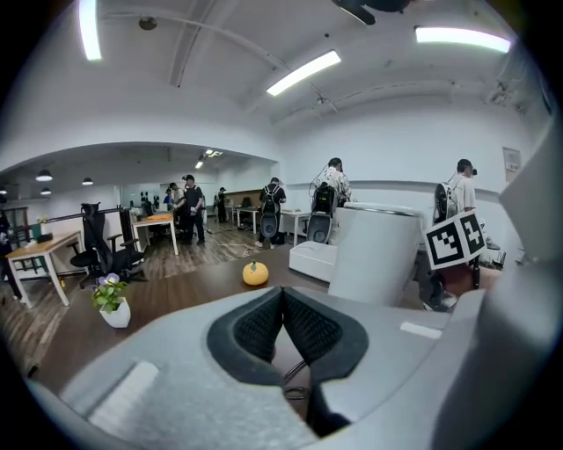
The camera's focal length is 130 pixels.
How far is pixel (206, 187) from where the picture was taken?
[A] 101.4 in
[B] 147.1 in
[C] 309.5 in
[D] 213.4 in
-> D
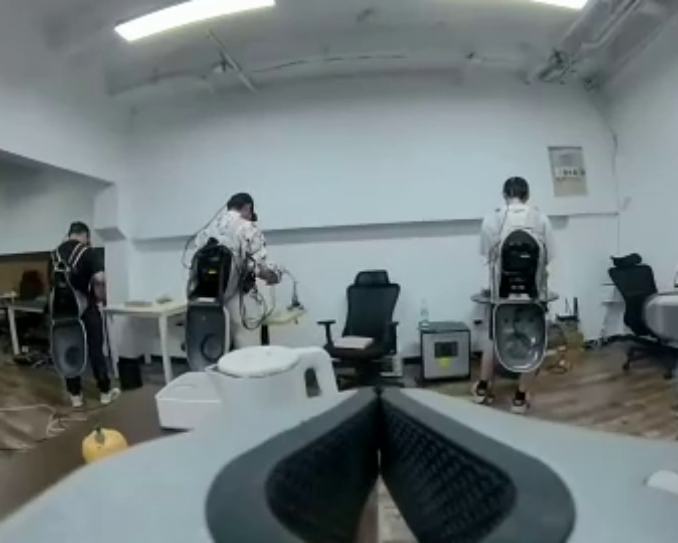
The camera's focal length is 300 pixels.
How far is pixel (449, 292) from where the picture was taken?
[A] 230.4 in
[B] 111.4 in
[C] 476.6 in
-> B
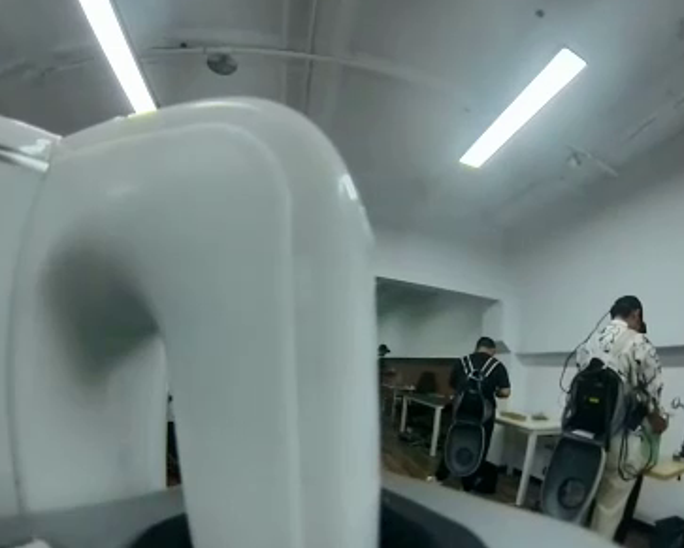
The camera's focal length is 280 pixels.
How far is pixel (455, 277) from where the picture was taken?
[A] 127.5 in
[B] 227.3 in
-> A
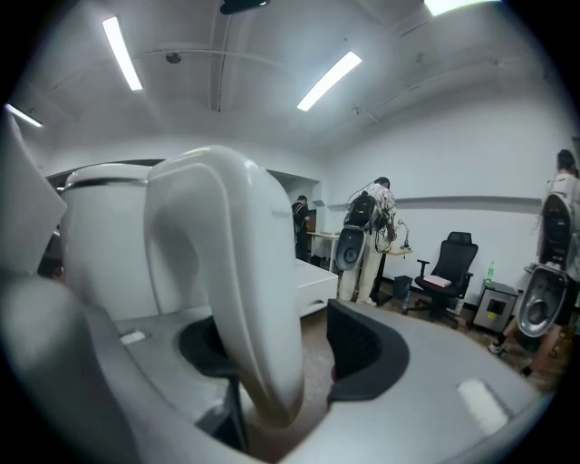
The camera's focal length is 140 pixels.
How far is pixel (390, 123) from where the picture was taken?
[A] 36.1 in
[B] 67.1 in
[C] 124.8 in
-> B
